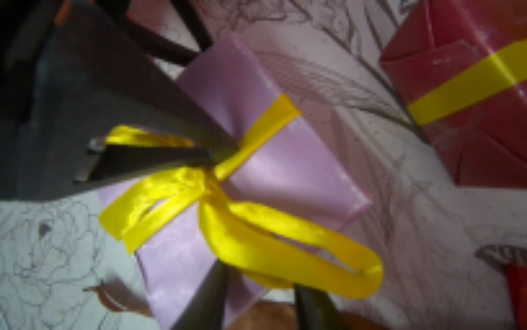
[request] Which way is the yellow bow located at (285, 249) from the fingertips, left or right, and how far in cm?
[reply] right 1.1 cm
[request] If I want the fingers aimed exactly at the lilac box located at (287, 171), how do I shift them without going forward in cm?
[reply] right 1.5 cm / up 3.7 cm
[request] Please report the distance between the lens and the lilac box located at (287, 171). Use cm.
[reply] around 10.4 cm
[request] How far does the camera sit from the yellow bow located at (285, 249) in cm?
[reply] around 7.6 cm
